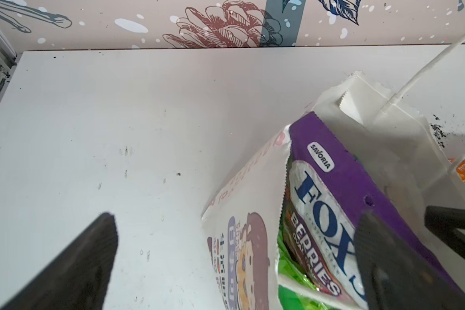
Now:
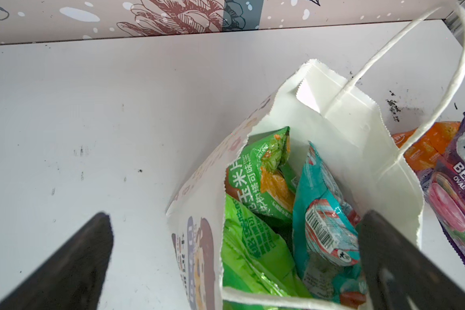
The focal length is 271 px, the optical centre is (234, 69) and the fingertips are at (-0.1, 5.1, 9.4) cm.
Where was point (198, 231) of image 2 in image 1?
[244, 227]
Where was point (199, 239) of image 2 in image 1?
[246, 234]
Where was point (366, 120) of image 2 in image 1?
[414, 134]
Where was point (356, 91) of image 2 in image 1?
[403, 104]
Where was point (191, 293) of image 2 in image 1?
[232, 292]
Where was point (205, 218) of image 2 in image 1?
[254, 212]
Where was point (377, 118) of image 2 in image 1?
[425, 132]
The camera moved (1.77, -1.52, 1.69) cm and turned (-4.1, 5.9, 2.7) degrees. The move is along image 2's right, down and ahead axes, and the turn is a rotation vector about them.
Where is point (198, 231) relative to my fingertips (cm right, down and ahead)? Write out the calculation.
In image 1: (244, 227)
Lens distortion: small
Corrected for the turn = (244, 227) rotated by (4.1, -5.9, -2.7) degrees = (223, 202)
Shift in y = 202 - 231 = -29 px
Pixels from centre = 202 - 69 = 133 px
Depth = (focal length * move down - pixels from centre * move ahead) / shift = (271 * (-1.52) - 133 * 1.69) / (-29) = (-411.92 - 224.77) / (-29) = -636.69 / (-29) = 22.0 cm
Right of the camera: about -2.9 cm
Down from the camera: about 12.3 cm
Offset = (right, down, depth) - fingertips = (-2.9, 12.3, 22.0) - (-0.1, 5.1, 9.4) = (-2.8, 7.2, 12.6) cm
Would the fingertips close on that exact spot? no
